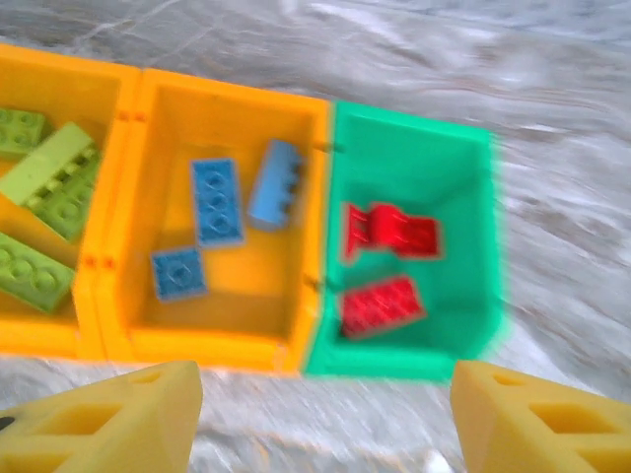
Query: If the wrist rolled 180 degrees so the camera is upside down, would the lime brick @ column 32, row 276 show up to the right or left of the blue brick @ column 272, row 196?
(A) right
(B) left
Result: A
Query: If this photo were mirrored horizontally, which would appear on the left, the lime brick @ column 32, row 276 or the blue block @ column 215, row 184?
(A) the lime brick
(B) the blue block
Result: B
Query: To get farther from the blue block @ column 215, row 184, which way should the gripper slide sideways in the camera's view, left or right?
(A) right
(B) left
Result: A
